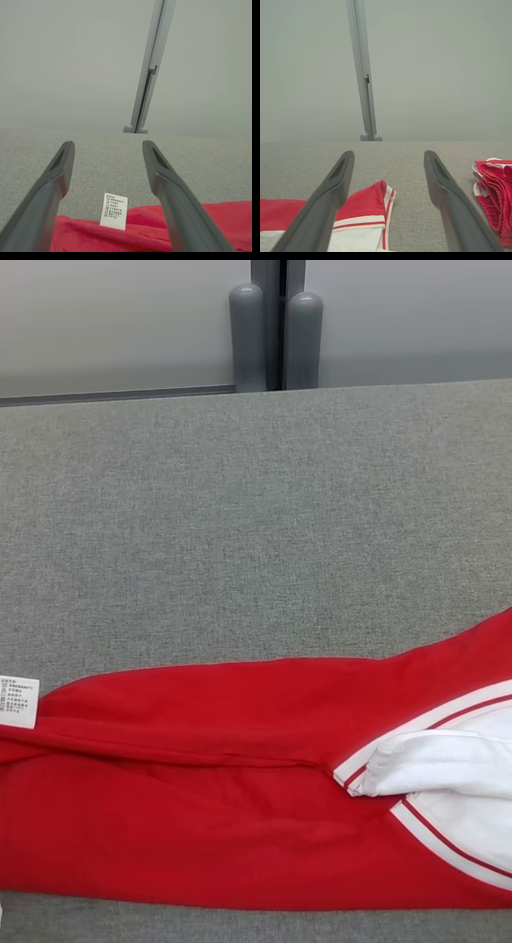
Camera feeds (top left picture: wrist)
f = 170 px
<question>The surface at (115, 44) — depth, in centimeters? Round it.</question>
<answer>63cm.</answer>
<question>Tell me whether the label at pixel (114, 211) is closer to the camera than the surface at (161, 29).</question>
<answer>Yes.</answer>
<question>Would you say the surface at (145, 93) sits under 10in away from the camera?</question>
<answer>No.</answer>
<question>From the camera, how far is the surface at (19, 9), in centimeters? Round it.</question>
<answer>53cm.</answer>
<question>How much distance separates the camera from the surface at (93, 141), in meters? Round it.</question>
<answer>0.38m.</answer>
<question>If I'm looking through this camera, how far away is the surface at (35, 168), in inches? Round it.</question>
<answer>11in.</answer>
